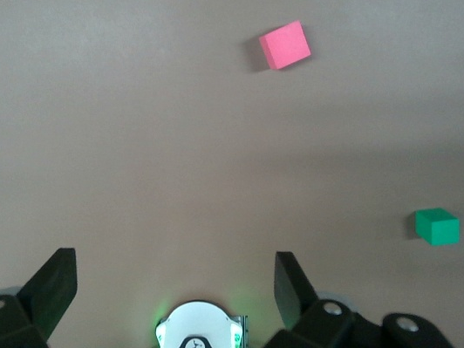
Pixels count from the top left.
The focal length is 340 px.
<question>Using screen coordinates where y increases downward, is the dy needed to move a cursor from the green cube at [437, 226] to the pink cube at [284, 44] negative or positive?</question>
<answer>negative</answer>
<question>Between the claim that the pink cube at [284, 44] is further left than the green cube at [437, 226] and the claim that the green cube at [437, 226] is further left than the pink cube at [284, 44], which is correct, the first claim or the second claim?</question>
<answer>the first claim</answer>
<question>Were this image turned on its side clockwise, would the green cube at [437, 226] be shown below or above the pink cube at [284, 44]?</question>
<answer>below</answer>
